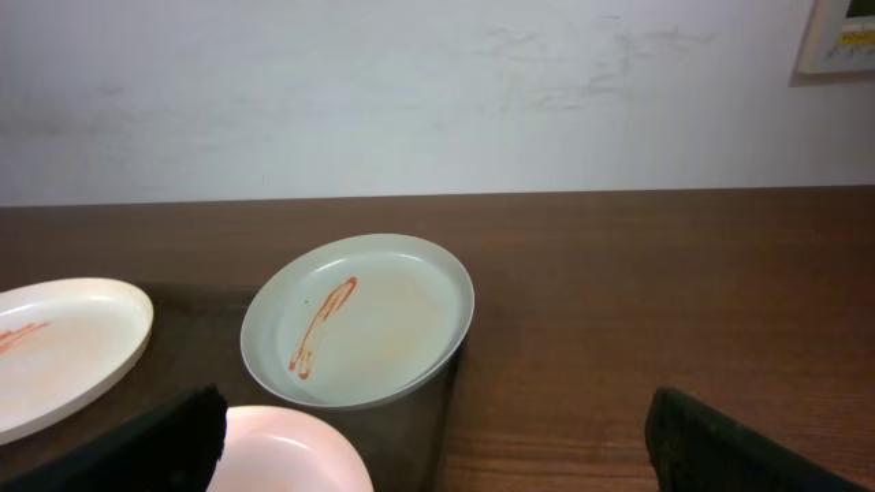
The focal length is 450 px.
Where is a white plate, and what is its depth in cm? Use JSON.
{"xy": [357, 321], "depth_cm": 38.4}
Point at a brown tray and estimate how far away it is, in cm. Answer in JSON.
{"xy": [189, 360], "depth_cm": 36.9}
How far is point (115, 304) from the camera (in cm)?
42.1
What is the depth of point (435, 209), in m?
0.58
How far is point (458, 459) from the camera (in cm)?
26.8
